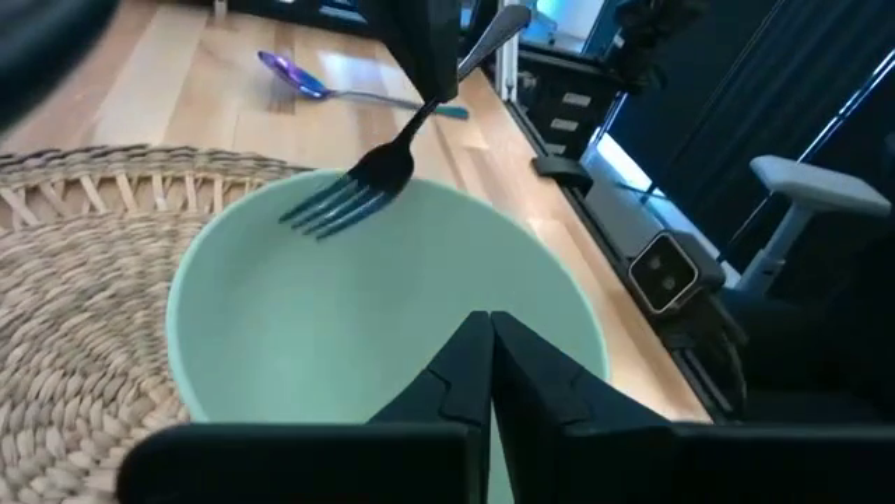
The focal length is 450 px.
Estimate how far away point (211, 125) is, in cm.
34.2
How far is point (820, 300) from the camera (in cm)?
78.2
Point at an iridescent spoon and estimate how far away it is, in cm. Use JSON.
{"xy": [297, 77], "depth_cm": 40.8}
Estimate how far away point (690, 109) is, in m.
2.211
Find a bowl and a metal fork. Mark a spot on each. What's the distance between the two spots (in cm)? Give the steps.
Bowl: pixel (309, 324), depth ≈ 20.4 cm
Metal fork: pixel (365, 189), depth ≈ 20.9 cm
Offset across the image ≈ 6.6 cm
Depth offset = 20.9 − 20.4 = 0.5 cm
Distance = √(offset across the image² + depth offset²) = √(6.6² + 0.5²) = 6.6 cm
